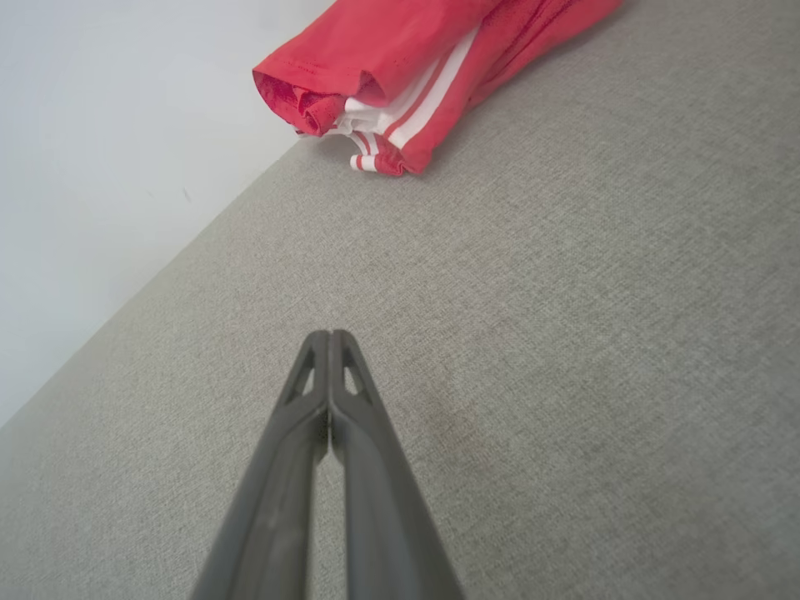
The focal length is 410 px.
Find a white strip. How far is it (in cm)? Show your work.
Position in the image: (417, 122)
Endpoints: (396, 146), (474, 38)
Size in the image = sqrt((474 - 396)^2 + (146 - 38)^2) = 133 px
Physical size ≈ 6.3 cm
Distance from the camera = focal length * physical size / size in the image = 410 * 6.3 / 133 = 19.4 cm
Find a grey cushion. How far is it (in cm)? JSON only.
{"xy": [598, 290], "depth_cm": 13.4}
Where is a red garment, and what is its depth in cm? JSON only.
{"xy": [380, 76], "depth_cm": 17.8}
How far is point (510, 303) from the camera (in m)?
0.148
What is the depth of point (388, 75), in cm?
17.9
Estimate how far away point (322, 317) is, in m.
0.198
